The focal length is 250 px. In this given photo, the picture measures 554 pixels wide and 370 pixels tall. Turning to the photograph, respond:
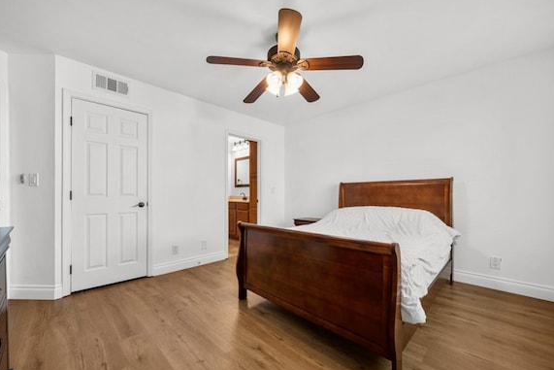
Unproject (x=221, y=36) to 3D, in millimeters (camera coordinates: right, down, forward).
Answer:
(-479, -1278, 2216)

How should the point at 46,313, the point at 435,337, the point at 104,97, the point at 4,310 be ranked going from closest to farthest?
the point at 4,310 < the point at 435,337 < the point at 46,313 < the point at 104,97

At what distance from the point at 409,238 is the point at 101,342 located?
2.63m

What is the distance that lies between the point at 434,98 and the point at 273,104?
2.10 meters

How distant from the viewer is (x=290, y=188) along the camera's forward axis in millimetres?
4770

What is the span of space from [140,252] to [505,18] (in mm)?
4162

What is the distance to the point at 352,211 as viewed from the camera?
10.5 ft

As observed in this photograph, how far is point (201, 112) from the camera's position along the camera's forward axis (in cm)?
364

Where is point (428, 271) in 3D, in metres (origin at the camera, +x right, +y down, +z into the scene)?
(1.10, 0.63, 1.80)

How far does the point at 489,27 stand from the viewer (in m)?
2.13

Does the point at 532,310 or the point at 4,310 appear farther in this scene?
the point at 532,310

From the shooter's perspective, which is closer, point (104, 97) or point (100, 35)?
point (100, 35)

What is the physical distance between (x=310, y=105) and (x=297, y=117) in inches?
24.1

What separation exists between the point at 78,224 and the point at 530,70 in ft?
15.9

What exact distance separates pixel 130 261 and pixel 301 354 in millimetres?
2313

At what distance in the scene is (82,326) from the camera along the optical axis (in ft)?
6.27

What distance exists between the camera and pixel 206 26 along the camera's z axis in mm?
2101

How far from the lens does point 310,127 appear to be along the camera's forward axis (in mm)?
4463

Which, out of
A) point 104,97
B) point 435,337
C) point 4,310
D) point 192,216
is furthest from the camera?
point 192,216

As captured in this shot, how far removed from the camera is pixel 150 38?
7.41ft

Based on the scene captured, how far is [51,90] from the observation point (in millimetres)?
2494

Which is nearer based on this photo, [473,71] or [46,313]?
[46,313]

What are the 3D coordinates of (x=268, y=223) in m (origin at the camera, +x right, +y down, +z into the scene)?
(-0.16, 0.72, 4.58)
